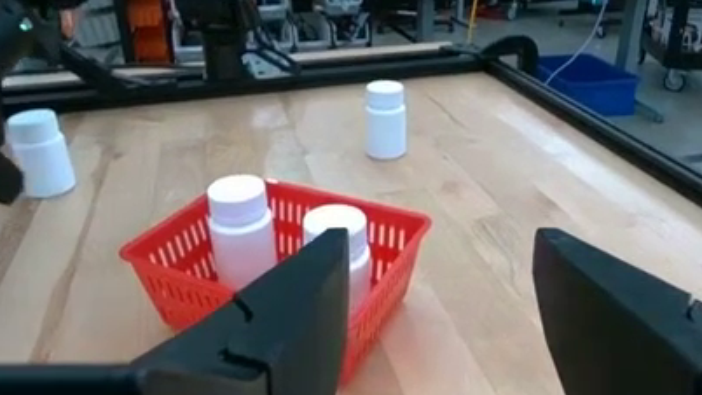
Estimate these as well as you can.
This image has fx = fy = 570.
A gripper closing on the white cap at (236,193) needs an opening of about 3 centimetres.
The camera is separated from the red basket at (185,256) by 35 centimetres.
